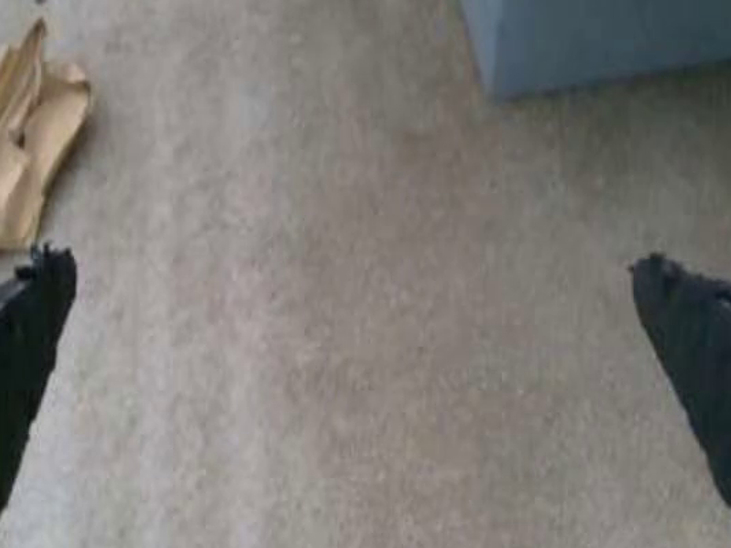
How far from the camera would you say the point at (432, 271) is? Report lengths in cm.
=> 52.4
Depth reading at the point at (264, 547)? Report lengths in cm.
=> 44.0
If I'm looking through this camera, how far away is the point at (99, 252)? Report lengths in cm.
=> 54.5
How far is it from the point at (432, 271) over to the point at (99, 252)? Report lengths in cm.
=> 27.6
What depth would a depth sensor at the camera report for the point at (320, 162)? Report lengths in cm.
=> 57.5
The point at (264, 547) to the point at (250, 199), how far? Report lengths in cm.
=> 22.3
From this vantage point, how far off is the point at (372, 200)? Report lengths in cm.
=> 55.4
